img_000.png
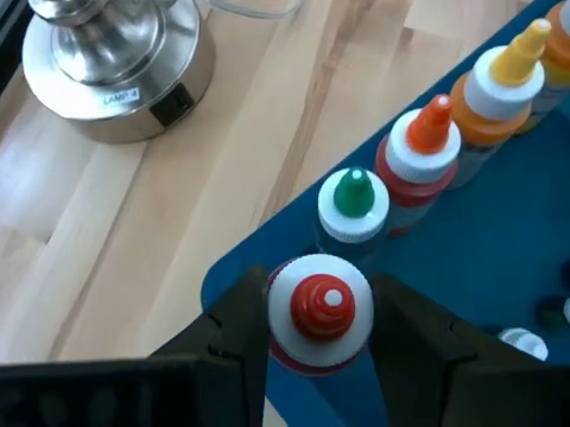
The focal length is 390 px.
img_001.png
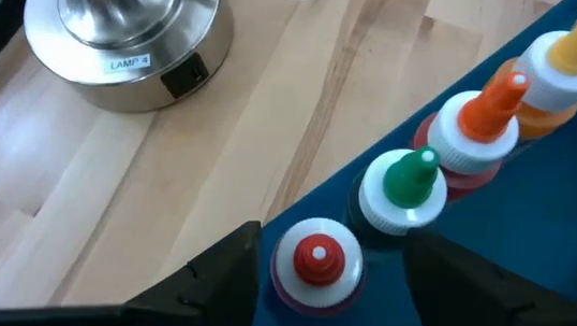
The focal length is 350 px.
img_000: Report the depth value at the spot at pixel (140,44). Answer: approx. 0.249 meters
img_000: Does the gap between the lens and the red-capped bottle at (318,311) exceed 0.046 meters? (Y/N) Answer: Y
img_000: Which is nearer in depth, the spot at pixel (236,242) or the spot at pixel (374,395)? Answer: the spot at pixel (374,395)
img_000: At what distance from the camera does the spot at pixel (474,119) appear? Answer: approx. 0.166 meters
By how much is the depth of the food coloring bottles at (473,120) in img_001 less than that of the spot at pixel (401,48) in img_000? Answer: 0.167 meters
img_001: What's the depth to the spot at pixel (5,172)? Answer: approx. 0.239 meters
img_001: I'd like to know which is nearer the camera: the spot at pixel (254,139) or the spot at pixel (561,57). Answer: the spot at pixel (561,57)
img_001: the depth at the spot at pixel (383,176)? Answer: approx. 0.108 meters
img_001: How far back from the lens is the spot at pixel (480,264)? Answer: approx. 0.075 meters
